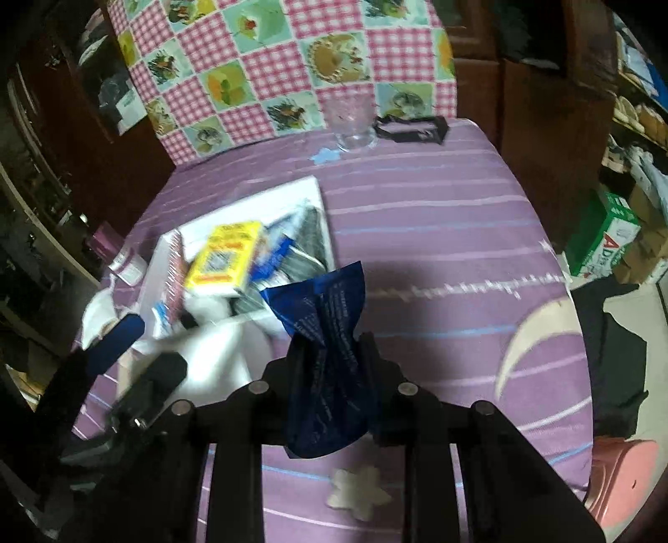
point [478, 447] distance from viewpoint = 5.3 centimetres.
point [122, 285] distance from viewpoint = 38.3 centimetres.
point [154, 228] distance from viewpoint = 47.2 centimetres.
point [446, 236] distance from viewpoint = 26.0 centimetres.
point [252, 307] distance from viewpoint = 23.3 centimetres.
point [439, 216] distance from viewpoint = 28.0 centimetres.
